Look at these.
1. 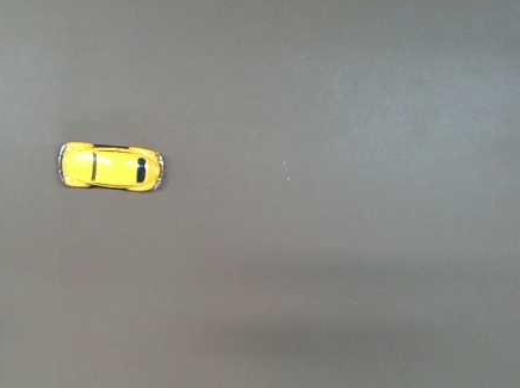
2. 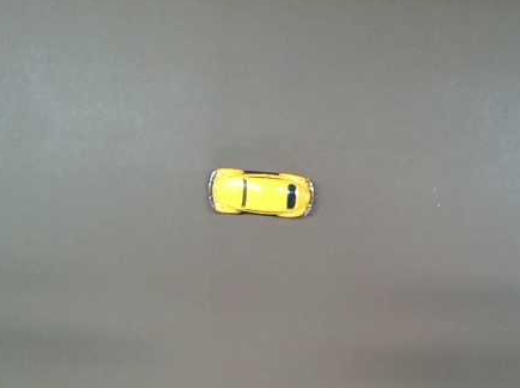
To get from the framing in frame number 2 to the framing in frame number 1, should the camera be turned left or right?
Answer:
right
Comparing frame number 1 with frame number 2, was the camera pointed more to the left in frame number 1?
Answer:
no
